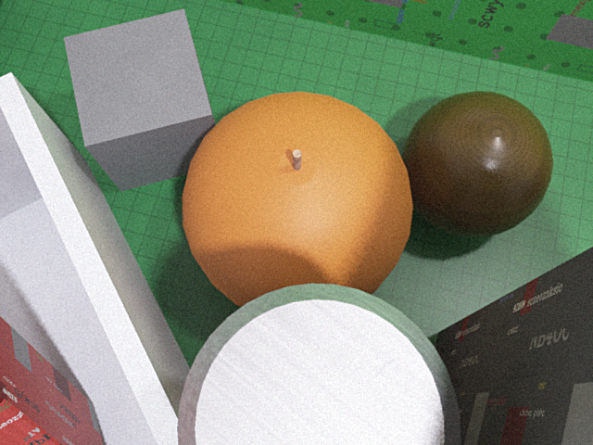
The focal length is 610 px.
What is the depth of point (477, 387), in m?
0.164
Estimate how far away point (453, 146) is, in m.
0.214
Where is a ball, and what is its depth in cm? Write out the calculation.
Position in the image: (477, 163)
Edges: (462, 92), (495, 234)
Span in the image = sqrt((495 - 462)**2 + (234 - 92)**2) = 146 px
Real span ~ 5.4 cm
Distance from the camera = focal length * real span / span in the image = 610 * 5.4 / 146 = 22.6 cm
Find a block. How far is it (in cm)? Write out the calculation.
Position in the image: (140, 97)
Edges: (123, 23), (160, 180)
Span in the image = sqrt((160 - 123)**2 + (180 - 23)**2) = 161 px
Real span ~ 6.5 cm
Distance from the camera = focal length * real span / span in the image = 610 * 6.5 / 161 = 24.6 cm
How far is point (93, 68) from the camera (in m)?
0.230
